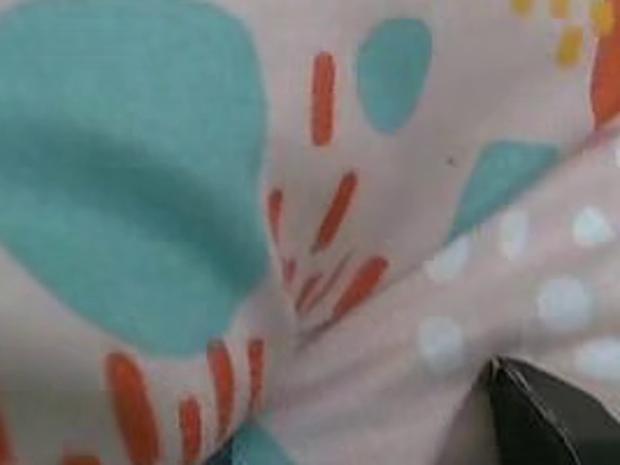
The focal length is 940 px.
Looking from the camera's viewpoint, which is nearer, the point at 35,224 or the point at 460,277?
the point at 35,224

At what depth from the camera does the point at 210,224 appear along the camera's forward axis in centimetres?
7.2

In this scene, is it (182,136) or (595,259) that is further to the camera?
(595,259)

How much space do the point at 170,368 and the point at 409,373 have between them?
49mm

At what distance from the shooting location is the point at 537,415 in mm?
93

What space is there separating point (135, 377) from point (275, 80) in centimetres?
2.7

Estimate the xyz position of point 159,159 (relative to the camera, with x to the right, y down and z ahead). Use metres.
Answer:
(-0.011, -0.005, 0.069)

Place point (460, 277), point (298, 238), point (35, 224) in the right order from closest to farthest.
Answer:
point (35, 224) < point (298, 238) < point (460, 277)

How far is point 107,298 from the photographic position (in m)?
0.07

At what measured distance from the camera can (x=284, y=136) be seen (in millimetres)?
79

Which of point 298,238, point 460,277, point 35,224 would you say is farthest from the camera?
point 460,277

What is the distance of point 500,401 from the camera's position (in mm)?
105

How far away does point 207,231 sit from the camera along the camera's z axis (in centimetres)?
7.2

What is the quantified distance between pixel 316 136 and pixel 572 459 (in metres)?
0.04

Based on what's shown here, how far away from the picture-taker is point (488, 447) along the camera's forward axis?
108 millimetres

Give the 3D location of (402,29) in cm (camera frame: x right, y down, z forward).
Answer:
(0.9, -1.9, 9.1)

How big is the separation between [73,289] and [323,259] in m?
0.04

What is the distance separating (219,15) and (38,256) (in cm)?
2.5

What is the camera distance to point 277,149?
0.08 m

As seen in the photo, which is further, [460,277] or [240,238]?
[460,277]

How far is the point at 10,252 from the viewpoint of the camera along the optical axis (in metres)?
0.06

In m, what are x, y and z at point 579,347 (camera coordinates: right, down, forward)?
(0.034, 0.014, 0.118)

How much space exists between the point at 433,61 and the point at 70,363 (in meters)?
0.05
